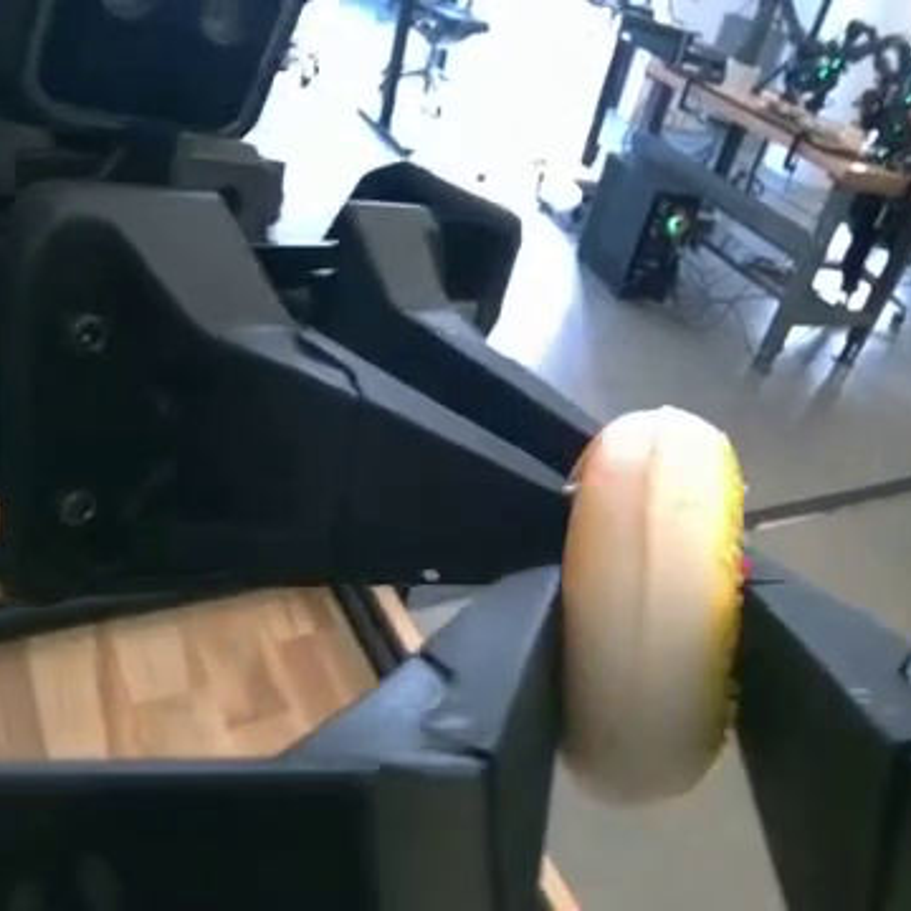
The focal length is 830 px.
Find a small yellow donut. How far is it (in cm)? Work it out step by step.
Position in the image: (651, 568)
Endpoints: (652, 411), (652, 798)
Span in pixels = 798 - 411 = 387 px
Physical span ≈ 4.7 cm
Depth = focal length × physical span / span in pixels = 830 × 4.7 / 387 = 10.1 cm
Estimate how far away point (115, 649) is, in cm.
50.4
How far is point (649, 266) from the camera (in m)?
3.468
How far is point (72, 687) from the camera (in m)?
0.475
